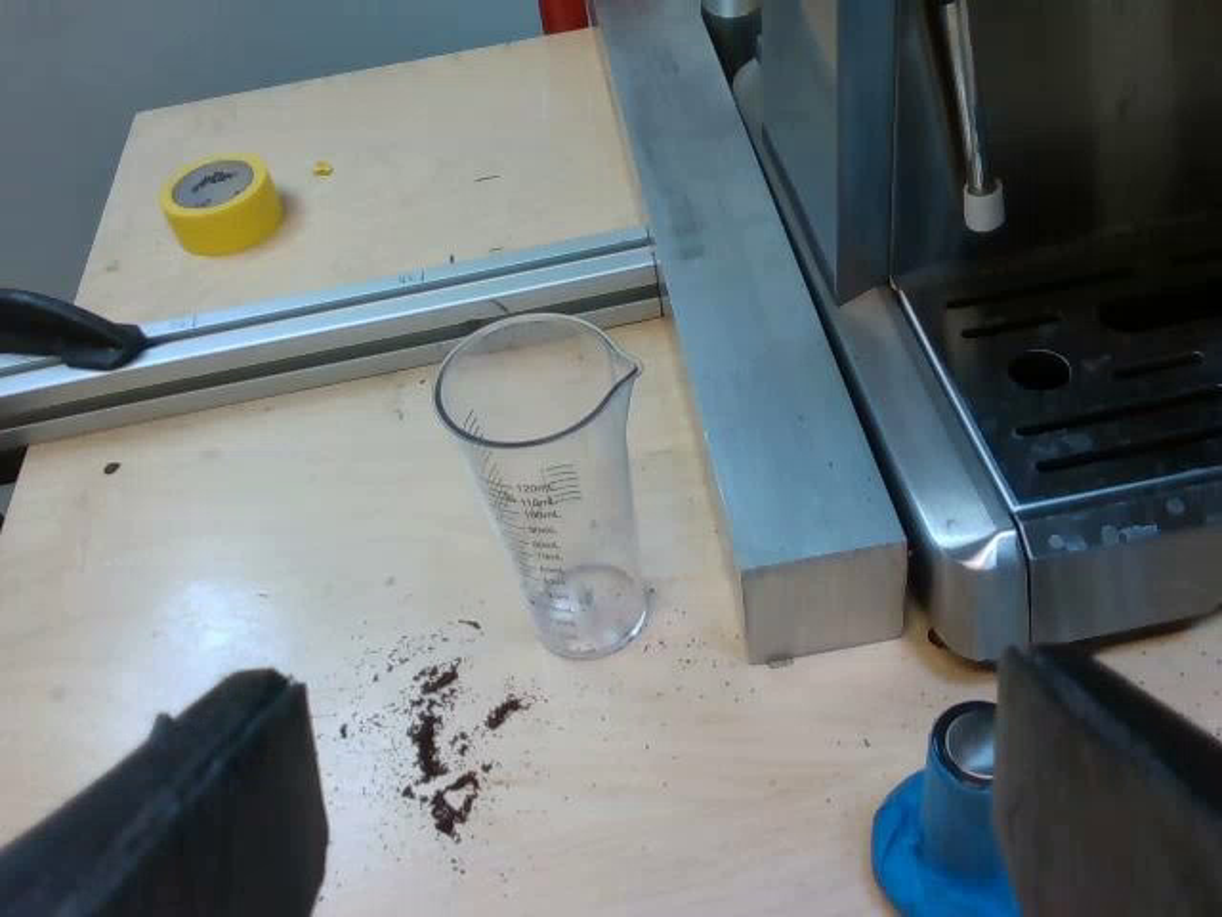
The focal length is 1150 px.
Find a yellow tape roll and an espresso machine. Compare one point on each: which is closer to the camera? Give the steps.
Yellow tape roll: pixel (222, 209), depth ≈ 56.2 cm
Espresso machine: pixel (995, 170), depth ≈ 38.5 cm
Compare the depths: 38.5 < 56.2
Closer: espresso machine
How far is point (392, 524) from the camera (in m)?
0.441
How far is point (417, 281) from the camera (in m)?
0.495
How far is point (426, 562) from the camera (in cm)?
42.6
